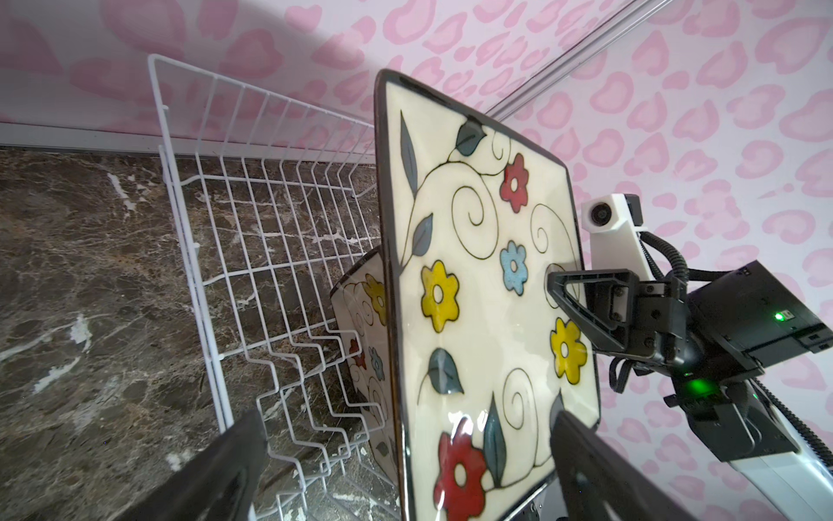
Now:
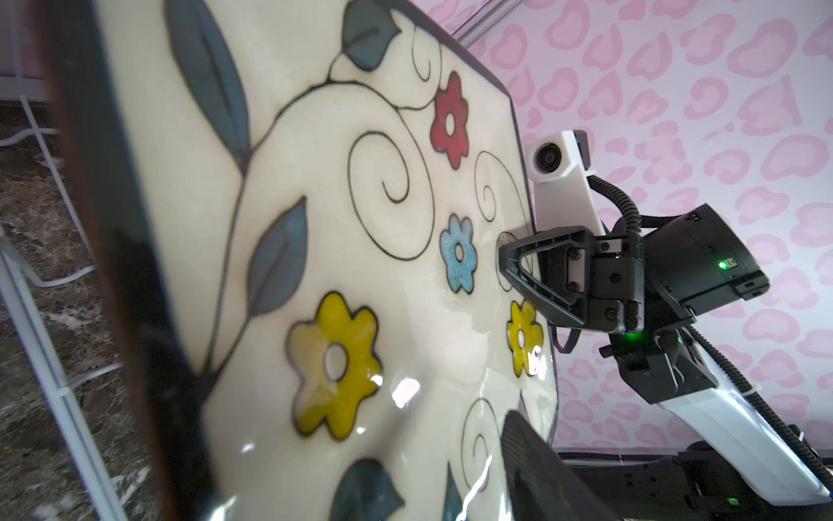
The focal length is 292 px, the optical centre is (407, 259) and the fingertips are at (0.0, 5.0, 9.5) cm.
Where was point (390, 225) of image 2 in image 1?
[470, 236]
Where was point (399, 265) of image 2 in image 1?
[473, 260]
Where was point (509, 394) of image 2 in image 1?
[549, 383]
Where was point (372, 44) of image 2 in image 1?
[470, 143]
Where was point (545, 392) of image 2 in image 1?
[586, 404]
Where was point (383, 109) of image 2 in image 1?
[472, 175]
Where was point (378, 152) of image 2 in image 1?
[467, 197]
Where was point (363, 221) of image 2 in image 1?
[456, 231]
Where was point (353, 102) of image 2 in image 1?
[458, 171]
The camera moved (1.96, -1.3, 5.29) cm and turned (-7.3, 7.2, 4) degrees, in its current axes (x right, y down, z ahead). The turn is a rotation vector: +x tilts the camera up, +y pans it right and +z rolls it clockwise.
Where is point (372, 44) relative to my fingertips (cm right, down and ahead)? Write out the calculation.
Same point in image 1: (470, 143)
Lens distortion: small
Without the rotation = (470, 143) rotated by (7.3, -7.2, -4) degrees = (425, 97)
Parallax in x = 425 - 372 = 53 px
Pixels from centre = 425 - 407 = 18 px
Depth = (focal length * move right - pixels from centre * move ahead) / parallax = (292 * 1.96 - 18 * 5.29) / 53 = (572.32 - 95.22) / 53 = 477.1 / 53 = 9.0 cm
Right of the camera ~ -1.1 cm
Down from the camera ~ -6.2 cm
From the fingertips = (right, down, depth) - fingertips = (-1.1, -6.2, 9.0) - (0.0, 5.0, 9.5) = (-1.1, -11.2, -0.5) cm
Between the fingers? no
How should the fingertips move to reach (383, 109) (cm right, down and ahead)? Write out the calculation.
Same point in image 1: (472, 175)
Lens distortion: small
Without the rotation = (472, 175) rotated by (7.3, -7.2, -4) degrees = (429, 132)
Parallax in x = 429 - 383 = 46 px
Pixels from centre = 429 - 407 = 22 px
Depth = (focal length * move right - pixels from centre * move ahead) / parallax = (292 * 1.96 - 22 * 5.29) / 46 = (572.32 - 116.38) / 46 = 455.94 / 46 = 9.9 cm
Right of the camera ~ -0.8 cm
Down from the camera ~ -4.8 cm
From the fingertips = (right, down, depth) - fingertips = (-0.8, -4.8, 9.9) - (0.0, 5.0, 9.5) = (-0.8, -9.8, 0.4) cm
Between the fingers? no
